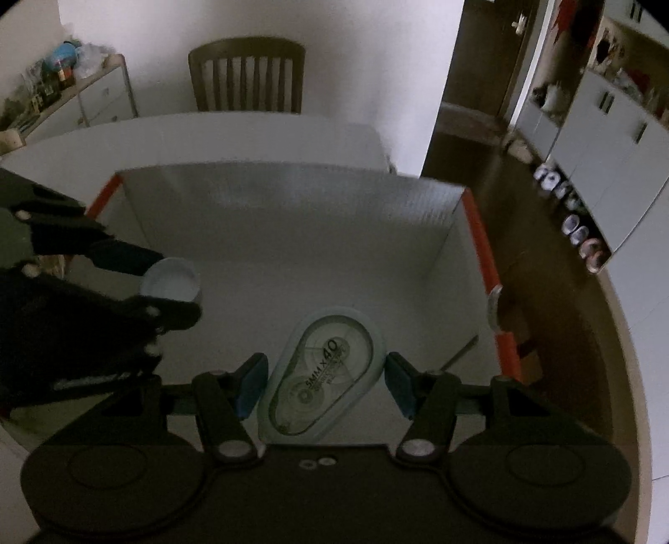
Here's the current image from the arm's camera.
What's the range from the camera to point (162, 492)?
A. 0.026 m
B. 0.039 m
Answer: B
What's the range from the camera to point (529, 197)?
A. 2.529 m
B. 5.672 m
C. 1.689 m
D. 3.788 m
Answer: C
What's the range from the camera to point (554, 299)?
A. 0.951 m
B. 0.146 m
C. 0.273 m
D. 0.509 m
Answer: C
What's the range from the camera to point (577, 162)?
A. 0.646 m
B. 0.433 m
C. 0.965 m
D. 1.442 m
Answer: D
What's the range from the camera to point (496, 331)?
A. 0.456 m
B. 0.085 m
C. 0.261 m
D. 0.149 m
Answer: D
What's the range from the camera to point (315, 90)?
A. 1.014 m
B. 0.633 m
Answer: A
